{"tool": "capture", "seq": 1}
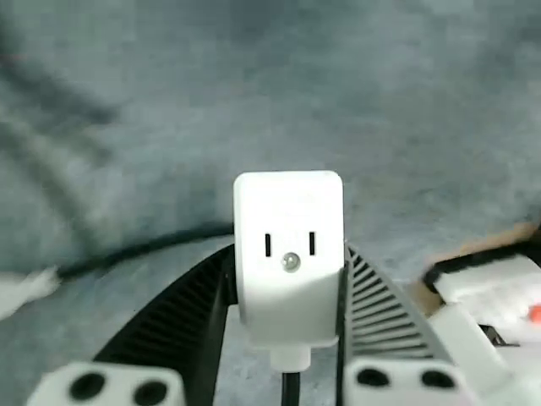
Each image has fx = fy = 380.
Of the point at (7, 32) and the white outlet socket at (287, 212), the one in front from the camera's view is the white outlet socket at (287, 212).
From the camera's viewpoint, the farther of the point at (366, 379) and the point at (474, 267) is the point at (474, 267).
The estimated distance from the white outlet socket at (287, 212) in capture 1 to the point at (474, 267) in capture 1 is 161 millimetres.
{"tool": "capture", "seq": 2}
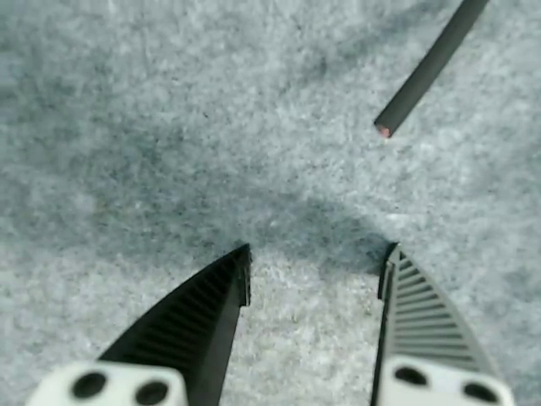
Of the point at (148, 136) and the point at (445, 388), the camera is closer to the point at (445, 388).
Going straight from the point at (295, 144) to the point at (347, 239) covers 34 millimetres.
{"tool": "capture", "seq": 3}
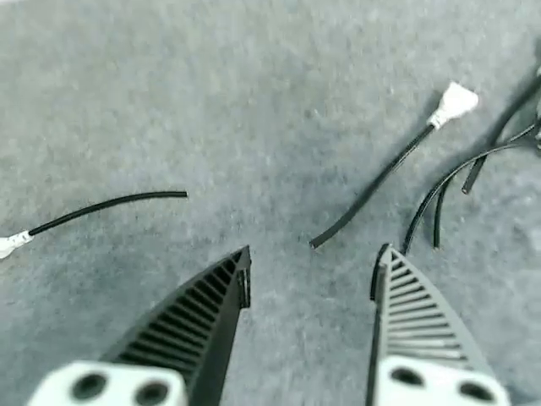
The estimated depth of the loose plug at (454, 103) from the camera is 271 millimetres.
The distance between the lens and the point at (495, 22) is 307 millimetres.
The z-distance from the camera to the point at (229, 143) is 302 millimetres.
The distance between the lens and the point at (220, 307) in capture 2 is 99 millimetres.
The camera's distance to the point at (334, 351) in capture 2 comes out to 133 millimetres.
